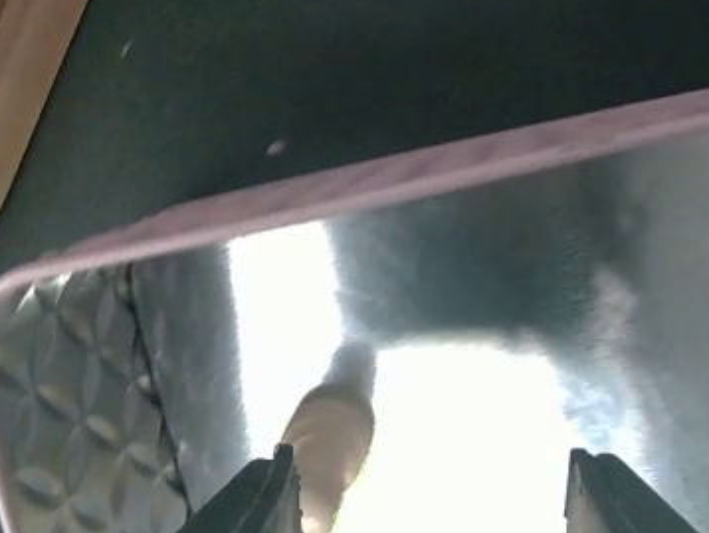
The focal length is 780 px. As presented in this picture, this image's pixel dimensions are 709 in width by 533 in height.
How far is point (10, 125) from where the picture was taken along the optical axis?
13.3cm

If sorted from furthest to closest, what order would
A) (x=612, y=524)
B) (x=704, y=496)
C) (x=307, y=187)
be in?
(x=704, y=496) → (x=307, y=187) → (x=612, y=524)

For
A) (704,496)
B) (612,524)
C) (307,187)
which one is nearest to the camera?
(612,524)

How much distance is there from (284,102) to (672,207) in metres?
0.07

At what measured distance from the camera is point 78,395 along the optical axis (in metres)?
0.12

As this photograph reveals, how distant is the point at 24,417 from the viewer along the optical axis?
0.11m

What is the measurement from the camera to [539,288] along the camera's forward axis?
5.11 inches

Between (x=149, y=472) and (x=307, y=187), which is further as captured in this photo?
(x=149, y=472)

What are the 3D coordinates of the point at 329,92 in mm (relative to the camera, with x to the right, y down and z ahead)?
(-4, -30, 132)

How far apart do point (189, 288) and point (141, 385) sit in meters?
0.02

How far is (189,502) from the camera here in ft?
0.49

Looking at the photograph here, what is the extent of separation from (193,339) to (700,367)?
0.290 feet

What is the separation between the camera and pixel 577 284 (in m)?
0.13

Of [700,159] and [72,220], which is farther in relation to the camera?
[72,220]

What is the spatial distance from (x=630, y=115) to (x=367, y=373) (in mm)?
63

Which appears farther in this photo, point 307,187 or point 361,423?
point 361,423

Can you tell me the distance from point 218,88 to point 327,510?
0.236 ft

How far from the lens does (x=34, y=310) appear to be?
113 millimetres

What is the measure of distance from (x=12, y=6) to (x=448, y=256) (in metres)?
0.08

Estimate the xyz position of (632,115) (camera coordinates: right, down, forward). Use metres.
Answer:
(0.038, -0.020, 0.102)

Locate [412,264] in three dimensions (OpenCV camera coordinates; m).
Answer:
(0.010, 0.000, 0.133)

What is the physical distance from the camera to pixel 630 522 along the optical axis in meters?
0.07

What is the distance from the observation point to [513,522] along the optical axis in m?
0.14
